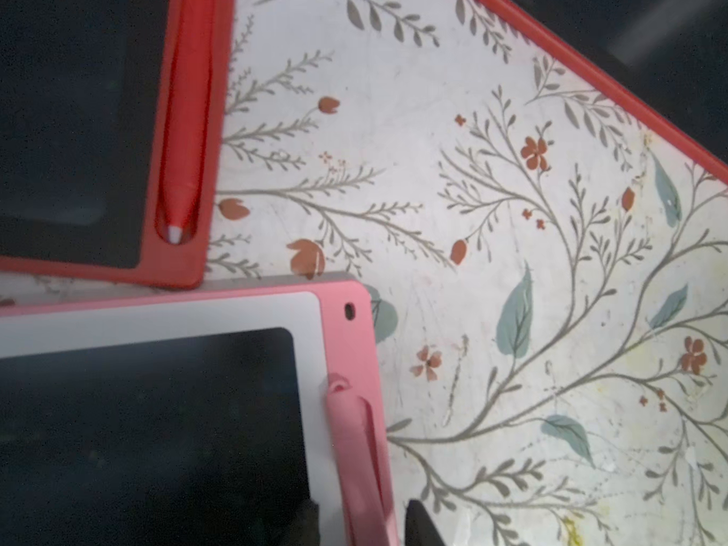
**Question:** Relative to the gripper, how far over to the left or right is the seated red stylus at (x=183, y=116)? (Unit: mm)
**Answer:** Left 47 mm.

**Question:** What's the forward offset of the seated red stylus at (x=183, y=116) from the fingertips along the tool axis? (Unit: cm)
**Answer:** 5 cm.

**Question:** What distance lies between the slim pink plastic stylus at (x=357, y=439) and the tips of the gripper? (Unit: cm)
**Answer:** 2 cm.

